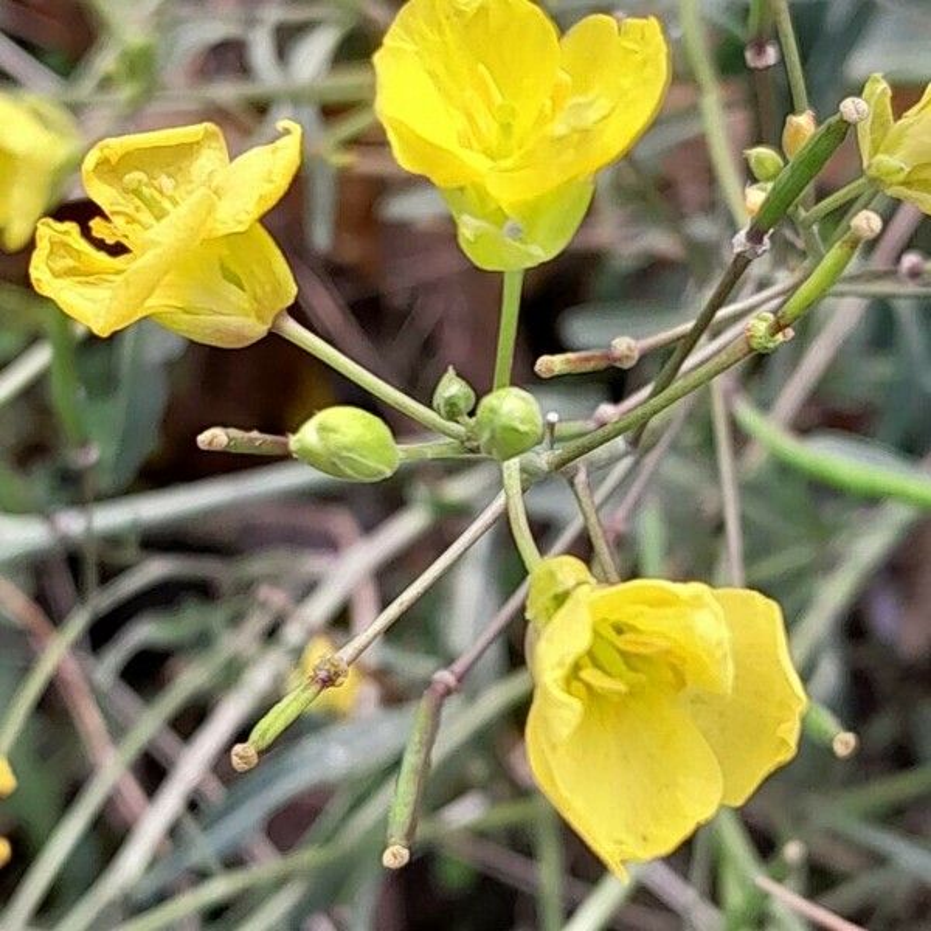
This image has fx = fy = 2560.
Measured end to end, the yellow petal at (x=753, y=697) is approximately 1cm.
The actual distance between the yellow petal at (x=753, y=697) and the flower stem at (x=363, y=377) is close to 3cm.
